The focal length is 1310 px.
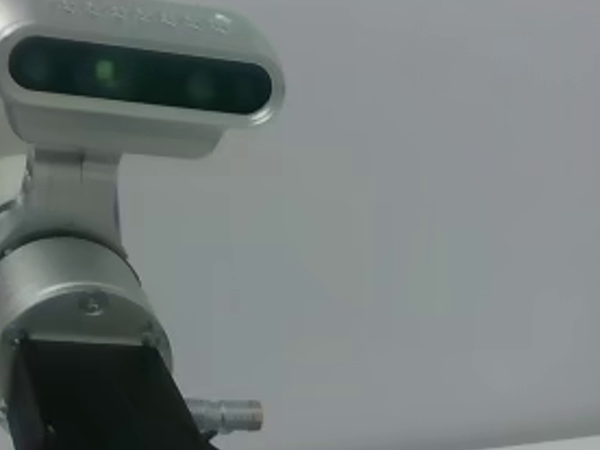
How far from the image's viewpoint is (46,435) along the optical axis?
0.368m

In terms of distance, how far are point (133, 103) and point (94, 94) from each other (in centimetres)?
1.4

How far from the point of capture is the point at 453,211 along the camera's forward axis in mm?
914

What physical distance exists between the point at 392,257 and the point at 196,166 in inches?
5.93

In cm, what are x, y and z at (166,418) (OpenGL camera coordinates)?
(-4.0, -5.8, -38.8)

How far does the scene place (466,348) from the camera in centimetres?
92.6

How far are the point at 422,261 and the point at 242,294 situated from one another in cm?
12.8

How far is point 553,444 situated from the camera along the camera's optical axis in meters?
0.918

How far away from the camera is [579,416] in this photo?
0.949 m

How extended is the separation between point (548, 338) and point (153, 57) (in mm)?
579

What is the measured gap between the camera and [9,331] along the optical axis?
430 mm

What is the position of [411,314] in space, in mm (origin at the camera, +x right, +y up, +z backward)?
(77, -62, -913)

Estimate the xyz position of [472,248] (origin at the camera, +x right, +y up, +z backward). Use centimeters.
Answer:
(11.9, -1.7, -92.0)

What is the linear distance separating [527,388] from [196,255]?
25.7 centimetres

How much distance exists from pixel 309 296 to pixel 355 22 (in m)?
0.185

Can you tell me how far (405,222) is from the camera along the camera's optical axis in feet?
2.971

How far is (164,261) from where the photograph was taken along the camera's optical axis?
86.6 cm

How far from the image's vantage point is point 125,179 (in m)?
0.853
